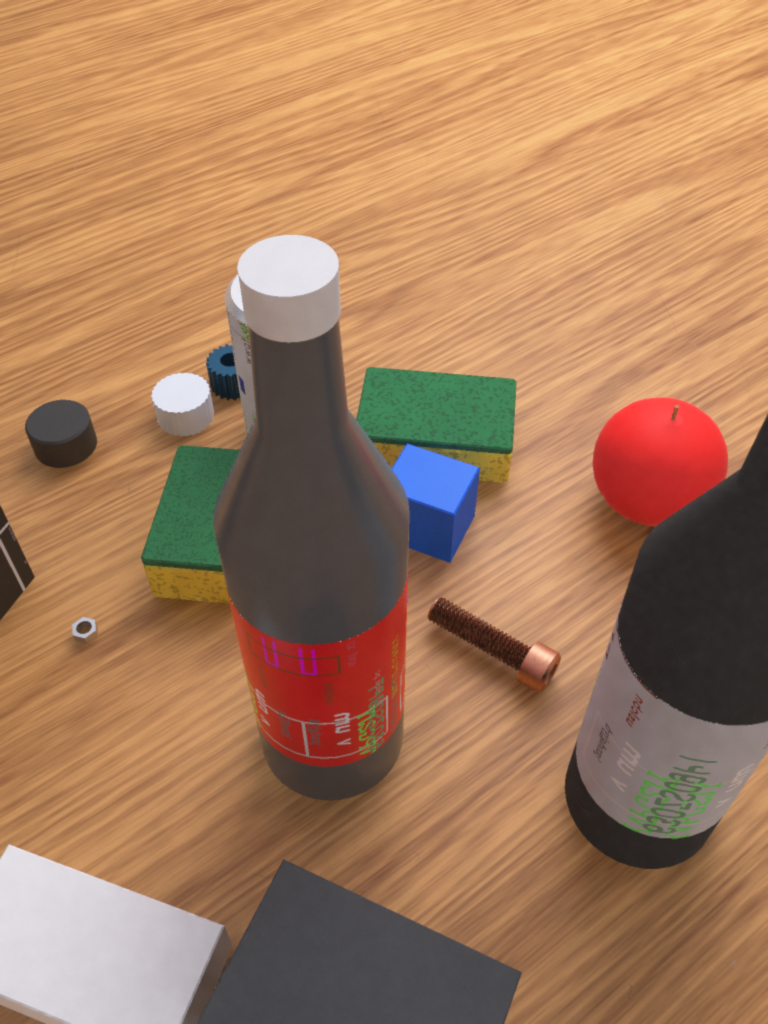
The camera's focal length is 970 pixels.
> Tell me how far into the scene the bottle located at 313,540 sits, measured from the camera. Use centimeters.
About 34.3 centimetres.
> At what distance from the camera does the sponge located at 441,416 appear, in centimeters?
Roughly 62.4 centimetres.
> Camera distance of the bolt located at 498,644, in centimeters?
It's roughly 53.3 centimetres from the lens.
